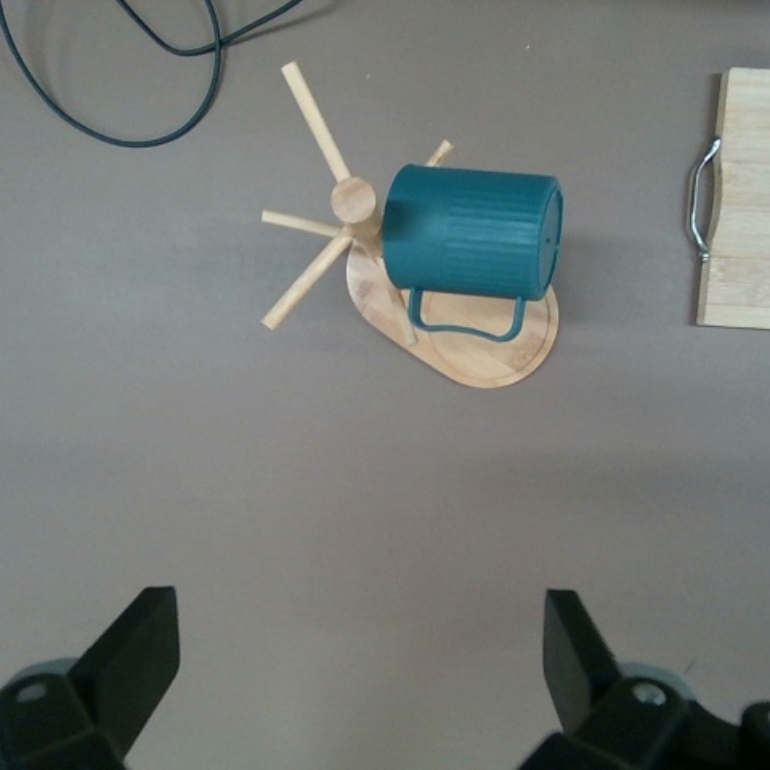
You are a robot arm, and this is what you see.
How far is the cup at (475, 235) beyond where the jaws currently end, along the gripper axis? 21.3 cm
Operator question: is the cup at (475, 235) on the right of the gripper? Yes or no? yes
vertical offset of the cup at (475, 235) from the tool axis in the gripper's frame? up 13.6 cm
